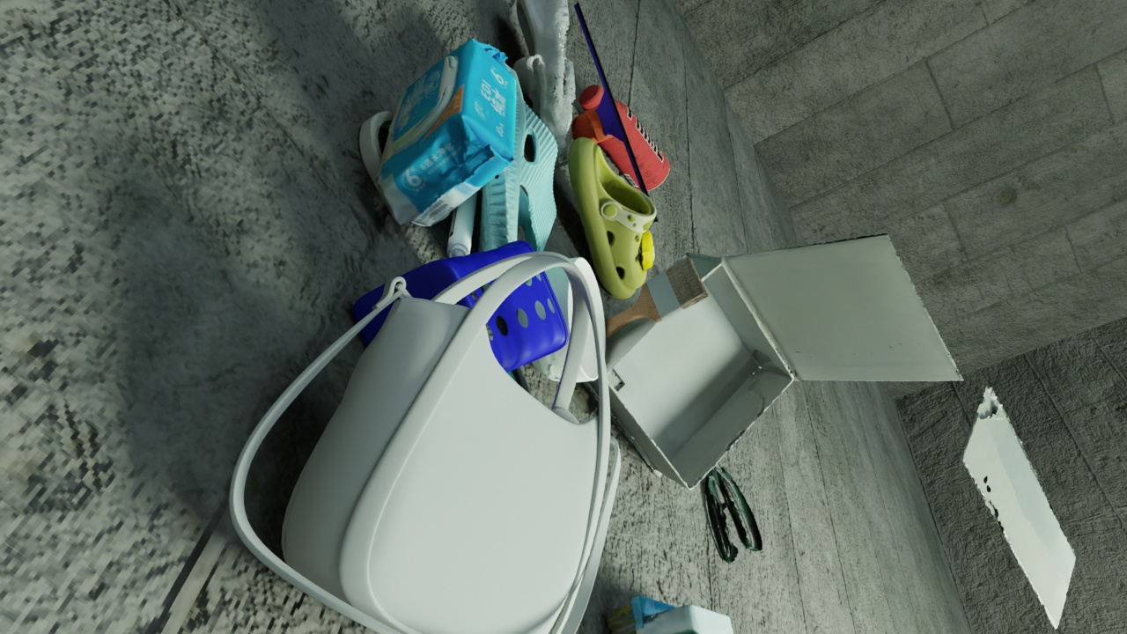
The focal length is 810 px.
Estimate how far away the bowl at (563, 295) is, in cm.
67.9
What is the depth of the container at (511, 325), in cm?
53.2
